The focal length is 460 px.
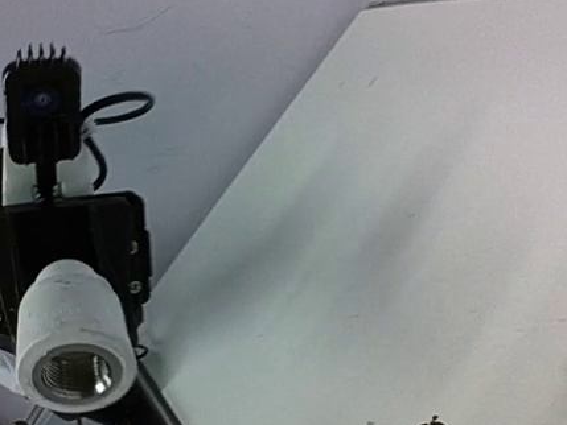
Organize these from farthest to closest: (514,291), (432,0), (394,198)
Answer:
(432,0) > (394,198) > (514,291)

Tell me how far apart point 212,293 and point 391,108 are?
345 mm

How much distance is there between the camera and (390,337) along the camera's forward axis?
392 mm

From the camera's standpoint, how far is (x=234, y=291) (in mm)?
578

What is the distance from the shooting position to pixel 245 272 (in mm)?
585

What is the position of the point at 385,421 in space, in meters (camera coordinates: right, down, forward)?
(0.088, 0.171, 0.345)

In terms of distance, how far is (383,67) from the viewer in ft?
2.120

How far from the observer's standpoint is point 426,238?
429mm

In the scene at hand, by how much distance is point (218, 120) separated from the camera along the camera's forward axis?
679mm

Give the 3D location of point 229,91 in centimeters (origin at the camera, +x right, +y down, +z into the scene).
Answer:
(-8.0, -18.5, 67.7)

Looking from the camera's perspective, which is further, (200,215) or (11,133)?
(200,215)

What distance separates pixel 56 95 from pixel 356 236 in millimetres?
375

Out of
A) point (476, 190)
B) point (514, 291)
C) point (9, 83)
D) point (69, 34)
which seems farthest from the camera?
point (69, 34)

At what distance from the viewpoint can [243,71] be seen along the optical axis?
681 millimetres

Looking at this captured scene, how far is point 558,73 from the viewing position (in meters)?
0.422

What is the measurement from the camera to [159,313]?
666 millimetres

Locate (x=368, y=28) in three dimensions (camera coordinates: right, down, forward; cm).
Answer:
(15.5, -32.3, 75.4)

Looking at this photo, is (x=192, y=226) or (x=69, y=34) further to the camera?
(x=192, y=226)

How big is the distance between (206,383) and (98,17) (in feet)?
1.652

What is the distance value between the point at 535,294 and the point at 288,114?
50.9 cm

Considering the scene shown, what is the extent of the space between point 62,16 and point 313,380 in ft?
1.804

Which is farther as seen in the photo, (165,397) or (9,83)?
(165,397)

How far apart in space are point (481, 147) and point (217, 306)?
0.377 m
